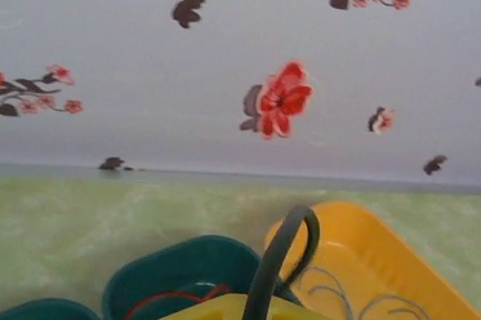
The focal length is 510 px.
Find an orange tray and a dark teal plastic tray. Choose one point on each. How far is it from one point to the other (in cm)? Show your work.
Orange tray: at (368, 280), depth ~ 59.0 cm
Dark teal plastic tray: at (194, 266), depth ~ 51.0 cm
Difference across the image ~ 19.9 cm
Depth difference = 59.0 - 51.0 = 8.0 cm
Straight-line distance = sqrt(difference across the image**2 + depth difference**2) = sqrt(19.9**2 + 8.0**2) = 21.4 cm
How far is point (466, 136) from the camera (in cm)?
76.2
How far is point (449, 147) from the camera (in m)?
0.771
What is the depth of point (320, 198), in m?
0.700
